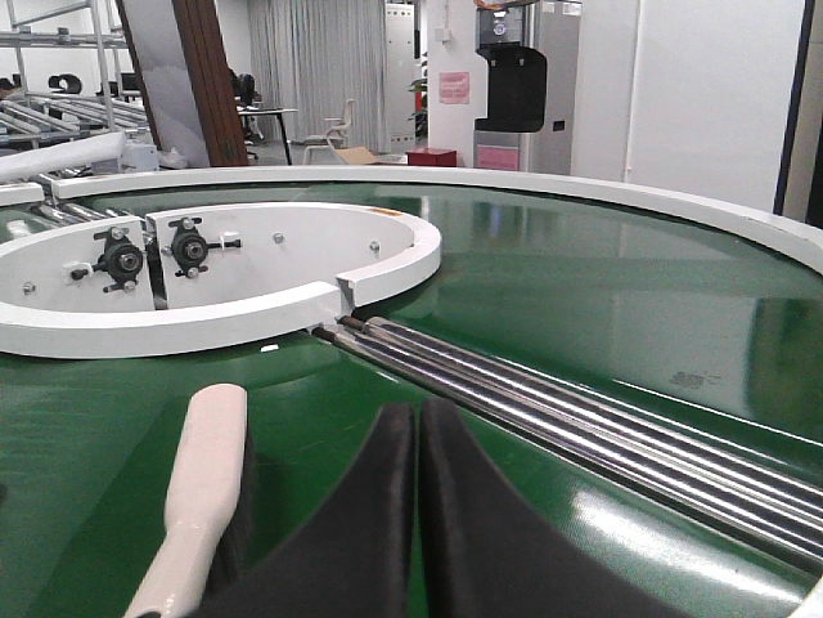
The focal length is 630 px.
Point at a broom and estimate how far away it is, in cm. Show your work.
Pixel: (205, 477)
Edge pixels: (166, 497), (232, 517)
Apparent size = sqrt((232 - 166)^2 + (517 - 497)^2) = 69 px
Actual size: about 3.6 cm
Distance from the camera = focal length * actual size / apparent size = 630 * 3.6 / 69 = 32.9 cm
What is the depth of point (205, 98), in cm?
196.4
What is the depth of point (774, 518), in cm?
39.1
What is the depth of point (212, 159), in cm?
203.9
